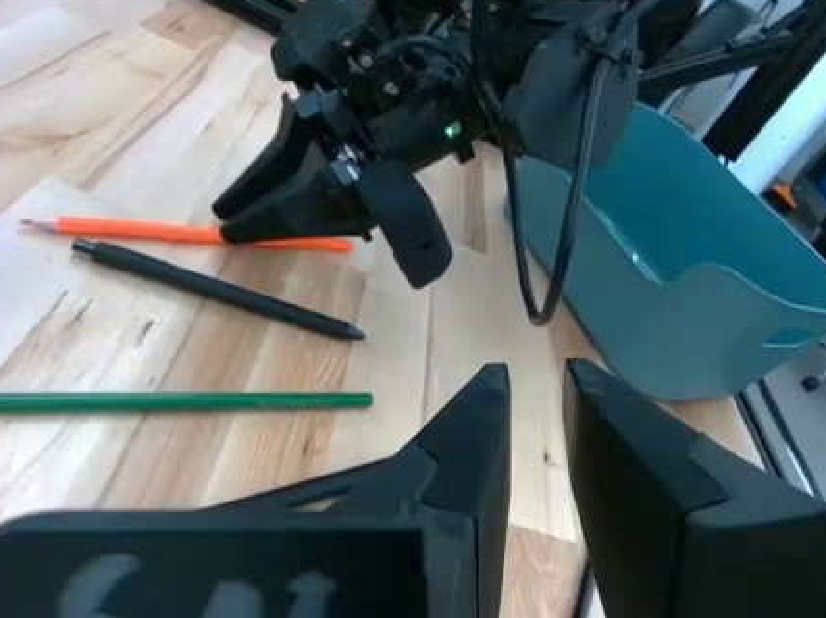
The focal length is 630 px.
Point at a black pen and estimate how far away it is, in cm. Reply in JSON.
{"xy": [108, 255], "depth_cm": 29.6}
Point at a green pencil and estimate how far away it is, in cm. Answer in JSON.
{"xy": [104, 401], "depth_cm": 24.5}
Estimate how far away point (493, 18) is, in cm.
29.3
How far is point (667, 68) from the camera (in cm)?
62.3
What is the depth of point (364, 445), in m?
0.297
